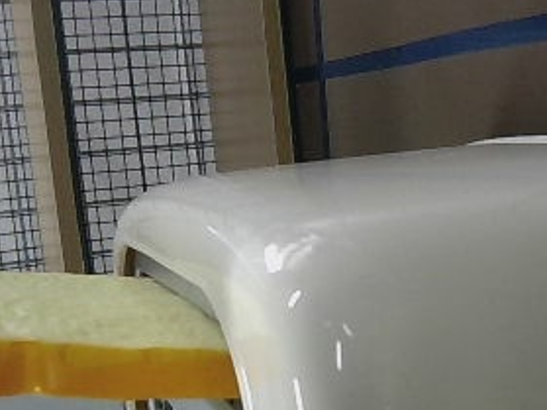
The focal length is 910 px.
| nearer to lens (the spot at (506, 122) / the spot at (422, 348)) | spot at (422, 348) |
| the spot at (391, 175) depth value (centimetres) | 24.4 |
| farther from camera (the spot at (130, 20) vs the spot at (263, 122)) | spot at (130, 20) |
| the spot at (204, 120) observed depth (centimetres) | 74.9 |
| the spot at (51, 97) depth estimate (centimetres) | 55.6 |
